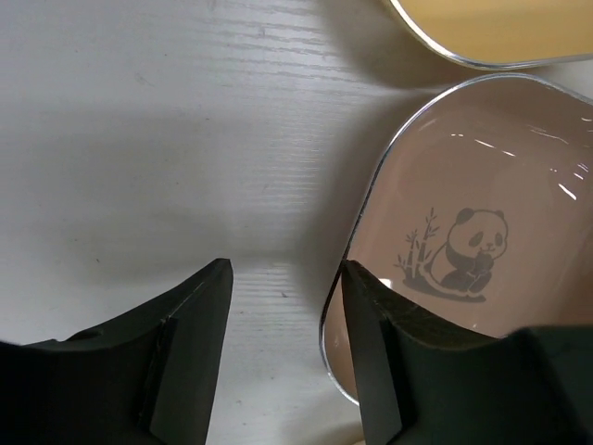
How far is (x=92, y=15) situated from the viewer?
12.0 cm

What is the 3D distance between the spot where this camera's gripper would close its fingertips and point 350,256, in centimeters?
3.3

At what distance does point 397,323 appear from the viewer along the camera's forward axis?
8.1 cm

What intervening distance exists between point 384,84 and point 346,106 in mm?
17

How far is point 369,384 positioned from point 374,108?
10.4 centimetres

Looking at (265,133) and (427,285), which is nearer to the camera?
(265,133)

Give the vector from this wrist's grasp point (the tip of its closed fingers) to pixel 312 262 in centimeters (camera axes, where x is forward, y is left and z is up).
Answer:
(1.3, -1.2, 0.1)

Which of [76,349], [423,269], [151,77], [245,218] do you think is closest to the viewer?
[76,349]

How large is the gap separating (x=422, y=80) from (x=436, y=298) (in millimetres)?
103

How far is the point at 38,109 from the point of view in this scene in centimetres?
12.5

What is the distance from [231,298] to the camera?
0.161 metres

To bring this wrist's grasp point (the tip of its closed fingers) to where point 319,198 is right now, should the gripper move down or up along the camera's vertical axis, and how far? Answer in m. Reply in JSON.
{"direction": "up", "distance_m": 0.028}

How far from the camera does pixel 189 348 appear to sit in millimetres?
93

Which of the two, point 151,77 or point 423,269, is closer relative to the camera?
point 151,77

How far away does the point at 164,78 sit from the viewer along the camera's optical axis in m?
0.130

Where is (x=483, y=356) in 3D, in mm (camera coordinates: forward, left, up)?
(41, -21, -15)

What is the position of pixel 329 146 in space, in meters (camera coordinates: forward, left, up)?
(0.148, -0.012, 0.033)

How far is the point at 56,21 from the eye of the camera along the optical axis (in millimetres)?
119

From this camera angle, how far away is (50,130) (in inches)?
5.04

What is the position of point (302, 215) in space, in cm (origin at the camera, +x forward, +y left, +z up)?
(15.5, -0.1, 0.5)

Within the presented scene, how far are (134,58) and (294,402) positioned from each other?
170 millimetres

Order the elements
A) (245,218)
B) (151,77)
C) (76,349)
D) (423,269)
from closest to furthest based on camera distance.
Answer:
(76,349) < (151,77) < (245,218) < (423,269)

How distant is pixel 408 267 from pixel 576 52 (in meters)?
0.108

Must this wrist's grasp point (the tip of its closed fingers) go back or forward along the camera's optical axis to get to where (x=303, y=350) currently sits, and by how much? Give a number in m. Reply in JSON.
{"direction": "forward", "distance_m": 0.028}

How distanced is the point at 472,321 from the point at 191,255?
14.4cm

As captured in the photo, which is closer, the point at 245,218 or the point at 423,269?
the point at 245,218

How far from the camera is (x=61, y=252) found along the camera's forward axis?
14.2cm
